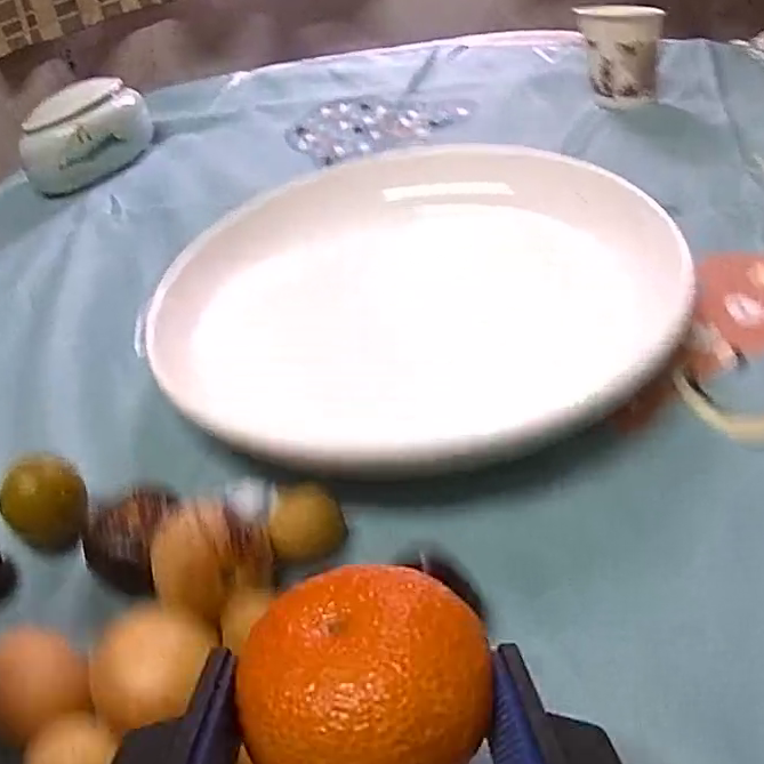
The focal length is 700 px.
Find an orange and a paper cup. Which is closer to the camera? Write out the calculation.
Orange: pixel (368, 667), depth ≈ 9.8 cm
Paper cup: pixel (621, 38), depth ≈ 43.2 cm
Depths: 9.8 < 43.2
Answer: orange
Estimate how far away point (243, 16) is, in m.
1.071
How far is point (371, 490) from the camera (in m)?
0.268
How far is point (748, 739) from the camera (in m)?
0.171
